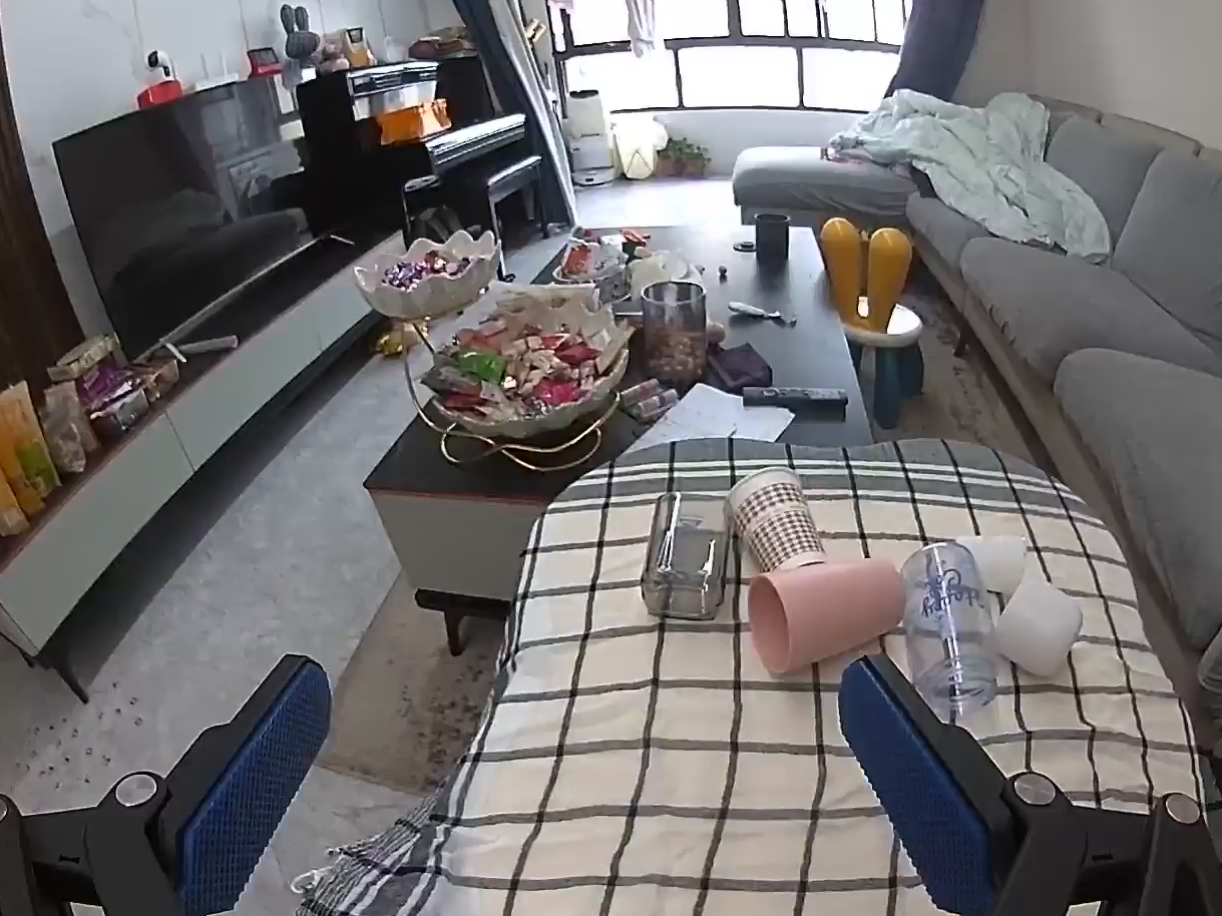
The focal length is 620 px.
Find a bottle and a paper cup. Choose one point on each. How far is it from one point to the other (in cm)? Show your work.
Bottle: at (944, 598), depth ≈ 37.7 cm
Paper cup: at (772, 516), depth ≈ 47.6 cm
Offset in the image plane ≈ 11.8 cm
Depth offset = 47.6 - 37.7 = 9.9 cm
Total distance = sqrt(offset in the image plane^2 + depth offset^2) = sqrt(11.8^2 + 9.9^2) = 15.4 cm
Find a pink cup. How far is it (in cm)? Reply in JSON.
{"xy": [817, 611], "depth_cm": 39.2}
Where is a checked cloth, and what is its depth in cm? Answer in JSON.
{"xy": [655, 892], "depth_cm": 31.1}
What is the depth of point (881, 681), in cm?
9.3
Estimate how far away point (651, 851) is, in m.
0.334
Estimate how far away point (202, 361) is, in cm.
143.6
